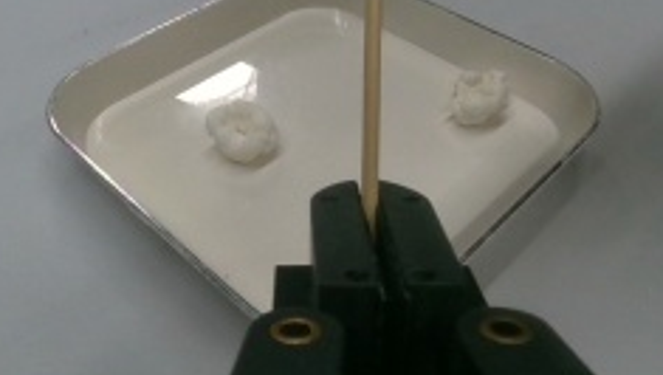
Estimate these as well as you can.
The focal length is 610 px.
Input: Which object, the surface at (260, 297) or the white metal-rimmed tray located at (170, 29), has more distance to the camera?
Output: The white metal-rimmed tray located at (170, 29)
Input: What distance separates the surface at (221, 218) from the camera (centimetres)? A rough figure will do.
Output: 19 cm
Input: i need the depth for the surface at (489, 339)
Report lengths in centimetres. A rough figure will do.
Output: 7 cm
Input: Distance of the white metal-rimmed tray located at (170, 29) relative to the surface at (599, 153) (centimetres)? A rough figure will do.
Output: 17 cm
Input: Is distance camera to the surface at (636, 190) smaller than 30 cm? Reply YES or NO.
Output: YES
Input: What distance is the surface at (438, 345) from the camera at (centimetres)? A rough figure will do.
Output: 7 cm
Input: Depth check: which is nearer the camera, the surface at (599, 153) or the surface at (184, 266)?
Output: The surface at (184, 266)
